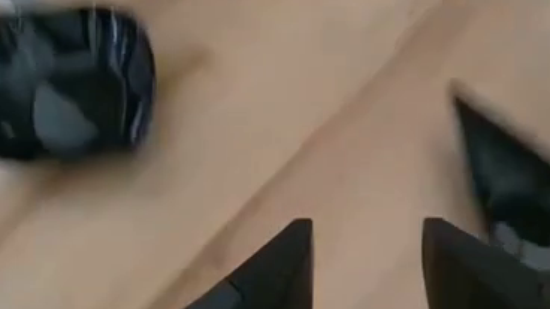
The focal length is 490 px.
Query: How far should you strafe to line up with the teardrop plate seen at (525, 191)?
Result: right: 7.5 cm
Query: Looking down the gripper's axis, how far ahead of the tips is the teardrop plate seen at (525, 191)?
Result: 9.5 cm
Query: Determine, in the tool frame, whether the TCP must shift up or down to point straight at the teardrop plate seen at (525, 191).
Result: down
